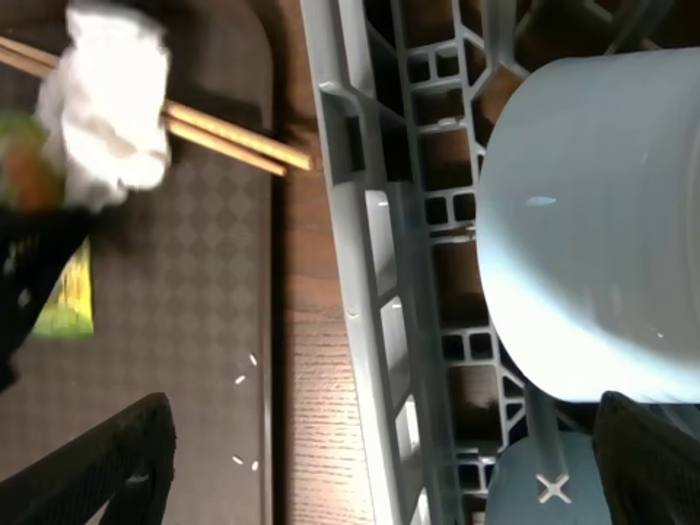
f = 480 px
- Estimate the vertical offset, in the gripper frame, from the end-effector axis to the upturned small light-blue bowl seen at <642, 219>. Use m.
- Up 0.034 meters
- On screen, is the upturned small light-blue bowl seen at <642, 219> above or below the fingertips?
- Above
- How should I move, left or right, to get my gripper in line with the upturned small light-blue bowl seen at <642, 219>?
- Right
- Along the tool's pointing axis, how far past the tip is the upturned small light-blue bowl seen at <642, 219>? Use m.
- Around 0.034 meters
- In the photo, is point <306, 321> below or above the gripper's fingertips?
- Above
